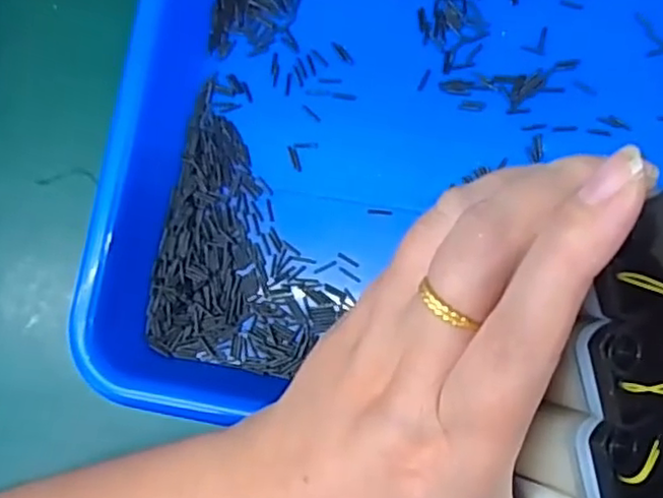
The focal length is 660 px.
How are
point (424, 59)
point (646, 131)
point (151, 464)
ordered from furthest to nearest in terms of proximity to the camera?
point (424, 59), point (646, 131), point (151, 464)

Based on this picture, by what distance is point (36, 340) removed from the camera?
0.317 m

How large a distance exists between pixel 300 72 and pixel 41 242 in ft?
0.455

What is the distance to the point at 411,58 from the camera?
0.279m

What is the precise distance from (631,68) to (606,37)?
0.017 meters

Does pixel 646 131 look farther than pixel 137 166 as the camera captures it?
No

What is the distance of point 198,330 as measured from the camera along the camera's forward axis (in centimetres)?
28.4

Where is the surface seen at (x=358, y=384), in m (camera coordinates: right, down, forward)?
(0.008, 0.034, 0.166)

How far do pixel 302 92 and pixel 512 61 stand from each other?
0.089 meters

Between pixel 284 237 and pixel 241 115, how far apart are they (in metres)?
0.056

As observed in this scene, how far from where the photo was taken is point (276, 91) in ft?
0.955

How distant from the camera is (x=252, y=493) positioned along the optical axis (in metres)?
0.183

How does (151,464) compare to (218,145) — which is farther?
(218,145)

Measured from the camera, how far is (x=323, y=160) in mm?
281

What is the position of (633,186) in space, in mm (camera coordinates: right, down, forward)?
(58, -12, 119)

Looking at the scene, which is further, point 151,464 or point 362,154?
point 362,154

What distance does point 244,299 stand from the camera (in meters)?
0.282

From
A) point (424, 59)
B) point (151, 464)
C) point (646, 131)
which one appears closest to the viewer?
point (151, 464)

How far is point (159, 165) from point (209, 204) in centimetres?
2.5

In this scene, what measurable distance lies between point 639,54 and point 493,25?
0.199 ft

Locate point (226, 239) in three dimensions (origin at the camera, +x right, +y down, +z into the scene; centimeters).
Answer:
(-4.0, -0.4, 28.6)

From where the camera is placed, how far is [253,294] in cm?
28.2

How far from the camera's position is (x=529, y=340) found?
12.8cm
